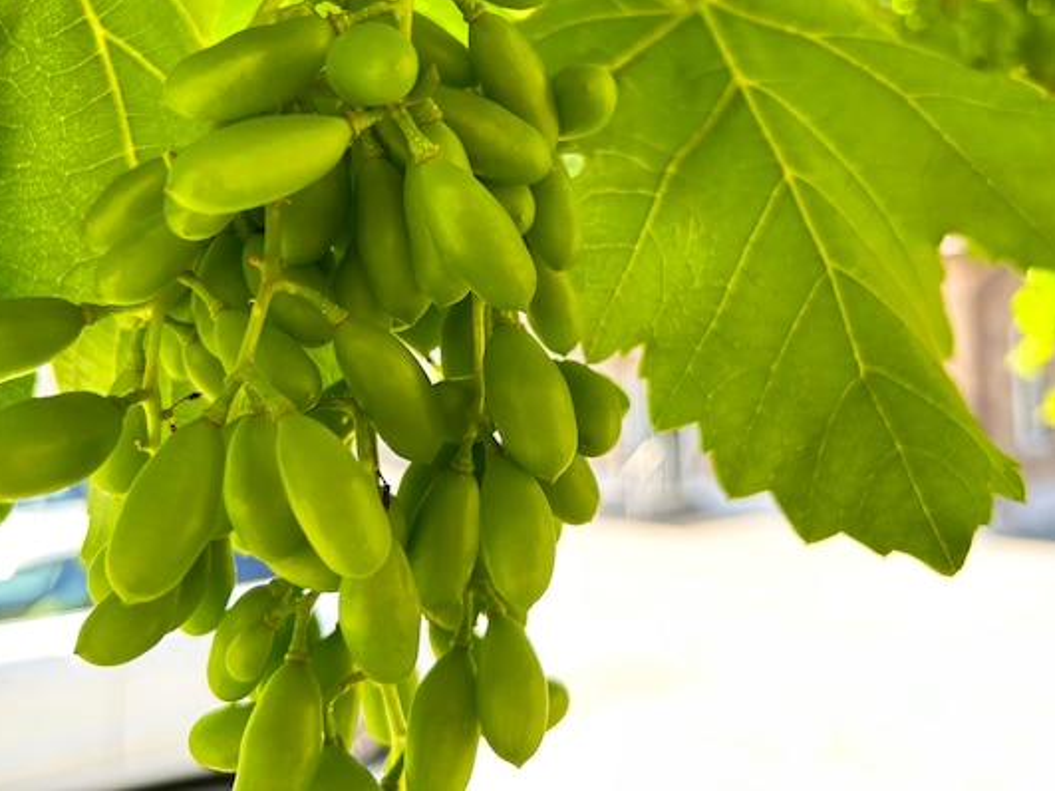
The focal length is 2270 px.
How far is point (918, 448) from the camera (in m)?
0.377
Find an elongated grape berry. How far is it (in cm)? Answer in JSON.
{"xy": [36, 446], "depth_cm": 26.7}
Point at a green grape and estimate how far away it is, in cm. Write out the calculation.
Pixel: (167, 513)
Edge pixels: (128, 601), (211, 422)
Span in pixels = √((211 − 128)² + (601 − 422)²) = 197 px
Real span ≈ 2.2 cm
Distance from the camera = focal length × real span ÷ span in pixels = 2270 × 2.2 ÷ 197 = 25.4 cm
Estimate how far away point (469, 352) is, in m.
0.289
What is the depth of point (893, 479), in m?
0.373
